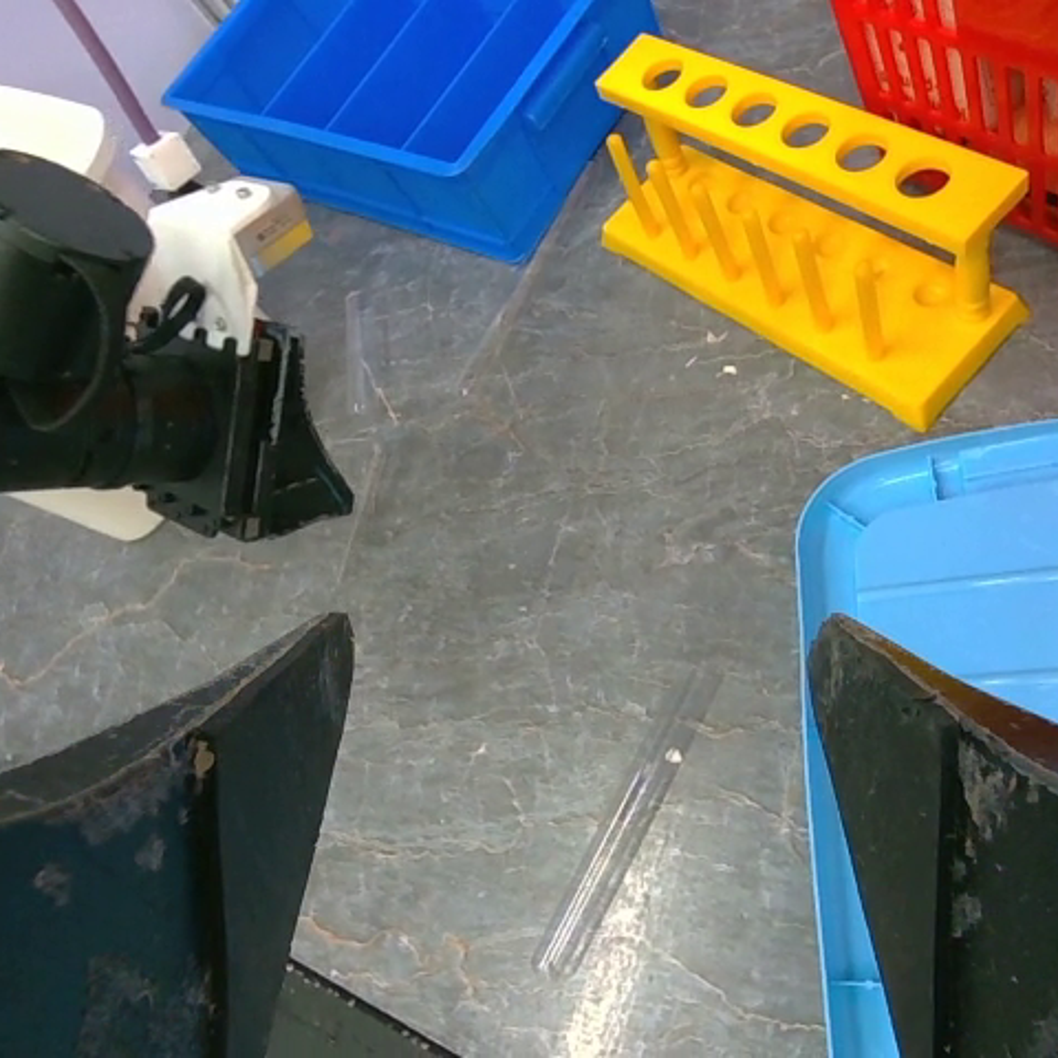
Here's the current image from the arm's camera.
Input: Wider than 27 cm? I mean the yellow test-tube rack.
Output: no
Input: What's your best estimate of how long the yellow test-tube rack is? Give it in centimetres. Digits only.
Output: 24.4
